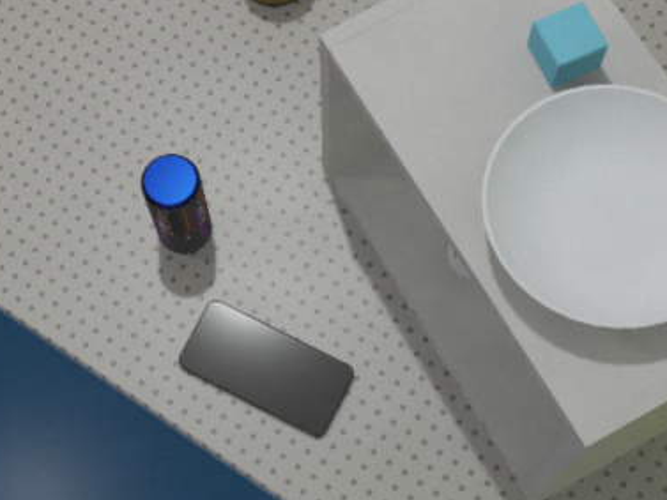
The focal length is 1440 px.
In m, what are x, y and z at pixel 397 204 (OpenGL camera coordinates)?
(0.060, 0.044, -1.366)

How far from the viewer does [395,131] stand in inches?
42.95

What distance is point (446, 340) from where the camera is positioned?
1.325 metres

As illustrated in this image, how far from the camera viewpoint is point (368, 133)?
52.25 inches

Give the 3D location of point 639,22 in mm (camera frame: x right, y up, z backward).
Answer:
(299, 225, -1439)

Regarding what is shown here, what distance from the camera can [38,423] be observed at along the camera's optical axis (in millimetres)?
2132

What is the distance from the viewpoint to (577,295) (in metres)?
1.037

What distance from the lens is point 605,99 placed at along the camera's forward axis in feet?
3.497

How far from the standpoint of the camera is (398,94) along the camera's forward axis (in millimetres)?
1100

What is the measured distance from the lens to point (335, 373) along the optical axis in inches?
52.03

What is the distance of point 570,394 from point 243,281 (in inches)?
16.47

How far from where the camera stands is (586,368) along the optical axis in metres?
1.035

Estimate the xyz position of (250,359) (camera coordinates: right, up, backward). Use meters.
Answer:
(-0.077, -0.101, -1.326)
